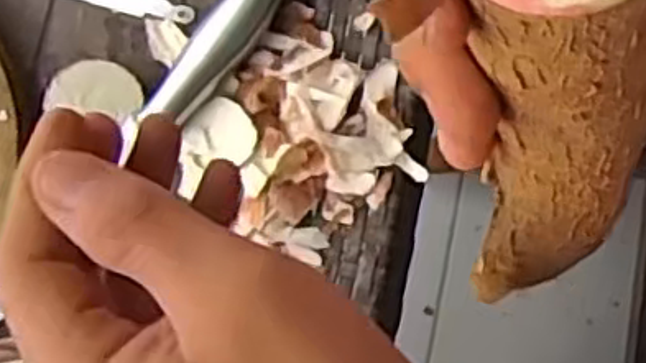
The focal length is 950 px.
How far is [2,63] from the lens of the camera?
0.496 meters

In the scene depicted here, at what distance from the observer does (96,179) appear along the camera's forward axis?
0.763ft

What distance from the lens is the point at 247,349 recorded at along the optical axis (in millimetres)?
212

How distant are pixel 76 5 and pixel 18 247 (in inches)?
11.45

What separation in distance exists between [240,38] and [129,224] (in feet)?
0.855

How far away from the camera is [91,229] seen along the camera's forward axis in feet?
0.744

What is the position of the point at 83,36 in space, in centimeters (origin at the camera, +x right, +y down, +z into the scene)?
(-11.9, -7.4, 50.5)

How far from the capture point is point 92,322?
0.769 feet

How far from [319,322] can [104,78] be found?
28.9 cm

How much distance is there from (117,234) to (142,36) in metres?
0.296

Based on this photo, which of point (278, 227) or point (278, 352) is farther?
point (278, 227)

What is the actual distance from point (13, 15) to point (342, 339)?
13.93 inches

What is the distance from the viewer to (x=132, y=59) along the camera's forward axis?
19.41 inches

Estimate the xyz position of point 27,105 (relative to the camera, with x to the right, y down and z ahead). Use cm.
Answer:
(-14.6, -3.9, 50.6)

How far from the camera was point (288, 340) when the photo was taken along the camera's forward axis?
0.214 metres

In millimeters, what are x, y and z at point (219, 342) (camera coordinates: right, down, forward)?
(-21, 34, 213)

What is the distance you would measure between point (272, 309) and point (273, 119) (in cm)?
26.4

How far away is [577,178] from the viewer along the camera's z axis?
0.680ft

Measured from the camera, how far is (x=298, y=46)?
1.565 feet
